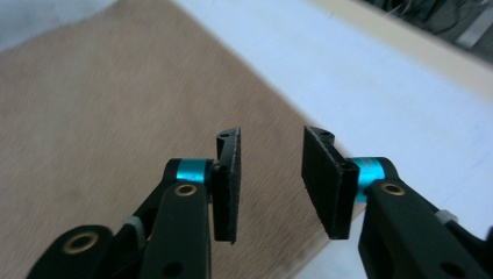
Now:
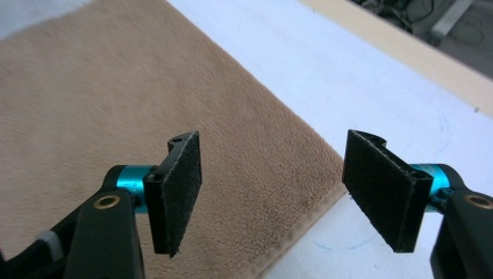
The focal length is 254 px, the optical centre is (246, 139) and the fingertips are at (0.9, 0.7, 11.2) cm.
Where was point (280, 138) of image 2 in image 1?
[293, 145]
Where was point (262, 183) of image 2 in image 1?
[268, 196]
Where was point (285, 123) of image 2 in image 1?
[298, 128]
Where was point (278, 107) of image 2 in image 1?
[291, 111]
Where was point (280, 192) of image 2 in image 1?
[289, 207]
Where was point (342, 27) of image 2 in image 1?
[362, 31]
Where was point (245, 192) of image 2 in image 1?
[251, 206]
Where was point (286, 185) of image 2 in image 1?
[296, 199]
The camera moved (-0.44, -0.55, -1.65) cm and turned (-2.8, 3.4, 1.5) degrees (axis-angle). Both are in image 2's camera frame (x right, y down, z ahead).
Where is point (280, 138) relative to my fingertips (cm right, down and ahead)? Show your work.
Same point in image 1: (293, 145)
Lens distortion: small
Without the rotation = (293, 145) rotated by (2.8, -3.4, -1.5) degrees = (278, 132)
Disparity in y = 132 - 138 = -6 px, too small to triangulate
Depth ≈ 20.7 cm
Right of the camera = (x - centre x) * depth / focal length = (280 - 246) * 20.7 / 254 = 2.8 cm
Down from the camera = (y - centre y) * depth / focal length = (138 - 139) * 20.7 / 254 = -0.1 cm
Offset = (right, down, depth) - fingertips = (2.8, -0.1, 20.7) - (0.9, 0.7, 11.2) = (1.9, -0.8, 9.5) cm
If I closed now, would that point be between the fingertips? no
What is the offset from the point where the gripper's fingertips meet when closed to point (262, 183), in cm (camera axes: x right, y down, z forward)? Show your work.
Same point in image 1: (268, 196)
Lens distortion: small
Without the rotation = (268, 196) rotated by (2.8, -3.4, -1.5) degrees = (254, 183)
Disparity in x = 254 - 262 = -8 px, too small to triangulate
Depth ≈ 19.3 cm
Right of the camera = (x - centre x) * depth / focal length = (262 - 246) * 19.3 / 254 = 1.2 cm
Down from the camera = (y - centre y) * depth / focal length = (183 - 139) * 19.3 / 254 = 3.3 cm
Offset = (right, down, depth) - fingertips = (1.2, 3.3, 19.3) - (0.9, 0.7, 11.2) = (0.3, 2.6, 8.1) cm
If I closed now, would that point be between the fingertips? no
